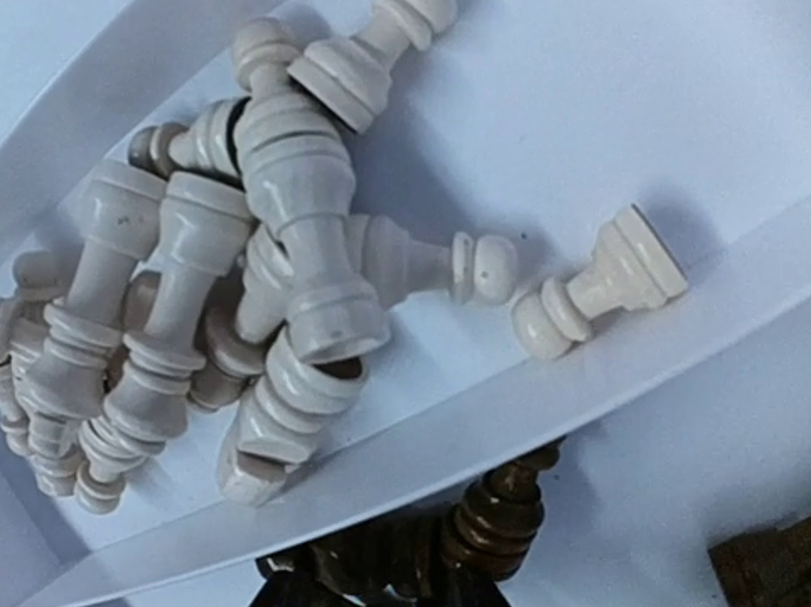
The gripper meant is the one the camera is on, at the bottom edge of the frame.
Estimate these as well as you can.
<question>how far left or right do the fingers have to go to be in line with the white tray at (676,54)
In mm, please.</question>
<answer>right: 49</answer>
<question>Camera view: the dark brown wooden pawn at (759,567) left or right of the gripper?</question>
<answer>right</answer>
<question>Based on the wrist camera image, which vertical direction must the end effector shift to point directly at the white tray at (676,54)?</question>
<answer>up</answer>
